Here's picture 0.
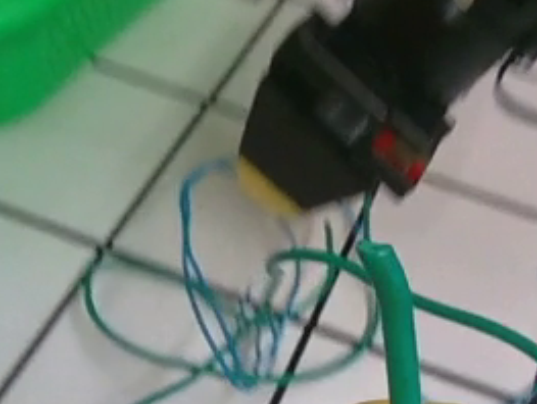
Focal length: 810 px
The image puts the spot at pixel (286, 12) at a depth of 478 mm.
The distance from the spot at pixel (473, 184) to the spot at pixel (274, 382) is 144 mm.
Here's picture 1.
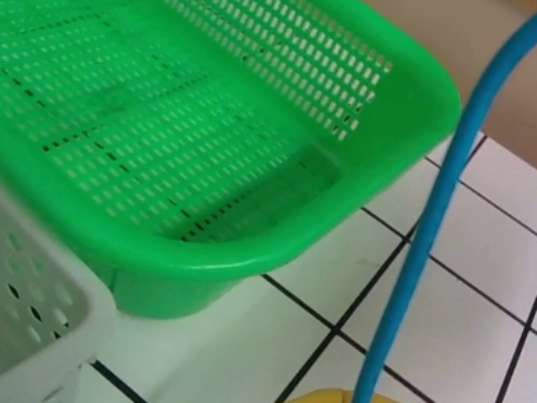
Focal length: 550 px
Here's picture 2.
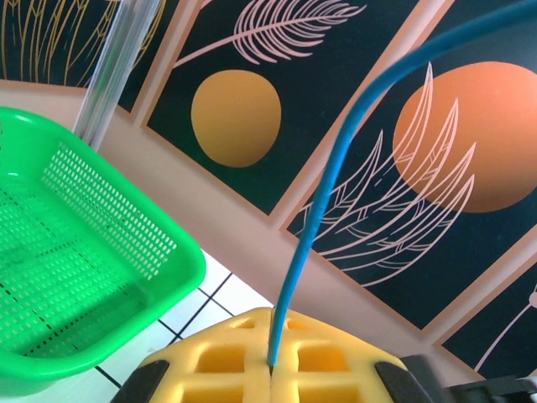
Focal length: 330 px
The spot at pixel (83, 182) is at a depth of 490 mm.
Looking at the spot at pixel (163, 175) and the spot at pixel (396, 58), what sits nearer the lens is the spot at pixel (396, 58).
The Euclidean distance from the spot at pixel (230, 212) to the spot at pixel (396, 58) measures 395 mm.
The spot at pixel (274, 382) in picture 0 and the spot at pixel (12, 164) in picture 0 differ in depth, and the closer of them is the spot at pixel (274, 382) in picture 0.
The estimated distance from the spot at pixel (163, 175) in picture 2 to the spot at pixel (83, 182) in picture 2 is 202 mm.
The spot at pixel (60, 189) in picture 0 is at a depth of 399 mm.
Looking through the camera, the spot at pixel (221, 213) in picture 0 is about 390 mm away.
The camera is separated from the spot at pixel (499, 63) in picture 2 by 477 mm.
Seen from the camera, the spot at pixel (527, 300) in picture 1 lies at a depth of 365 mm.
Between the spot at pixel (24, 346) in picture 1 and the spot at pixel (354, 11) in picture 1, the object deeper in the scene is the spot at pixel (354, 11) in picture 1.
